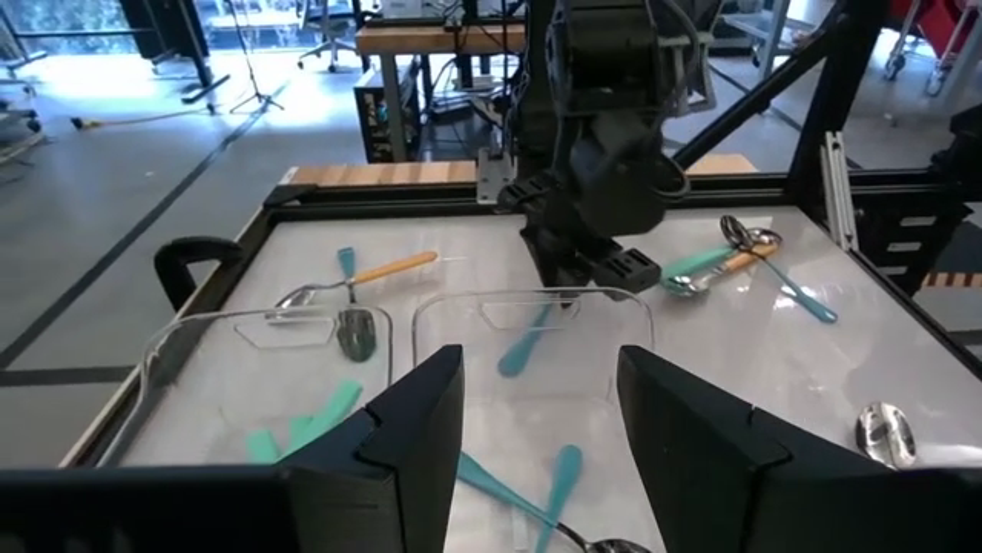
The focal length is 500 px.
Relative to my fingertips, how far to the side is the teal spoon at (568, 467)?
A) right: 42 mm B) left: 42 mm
A)
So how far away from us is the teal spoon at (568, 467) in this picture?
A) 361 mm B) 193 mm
A)
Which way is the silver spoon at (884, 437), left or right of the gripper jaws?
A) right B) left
A)
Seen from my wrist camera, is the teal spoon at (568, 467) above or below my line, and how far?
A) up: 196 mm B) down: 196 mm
B)
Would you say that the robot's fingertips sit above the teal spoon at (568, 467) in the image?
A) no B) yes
B)
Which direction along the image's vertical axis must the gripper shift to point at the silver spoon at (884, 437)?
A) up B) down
B)
